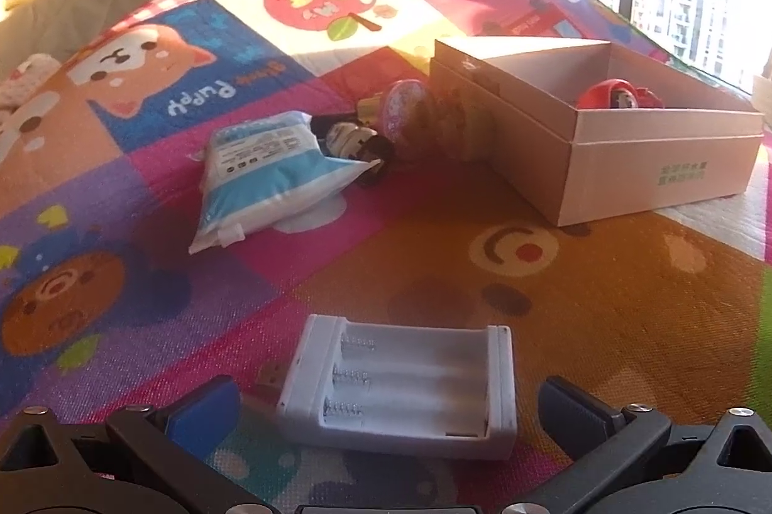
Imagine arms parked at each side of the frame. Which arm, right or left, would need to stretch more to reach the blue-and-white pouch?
right

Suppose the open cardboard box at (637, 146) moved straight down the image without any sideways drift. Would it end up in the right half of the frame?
yes

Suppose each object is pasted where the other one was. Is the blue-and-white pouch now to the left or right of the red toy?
right

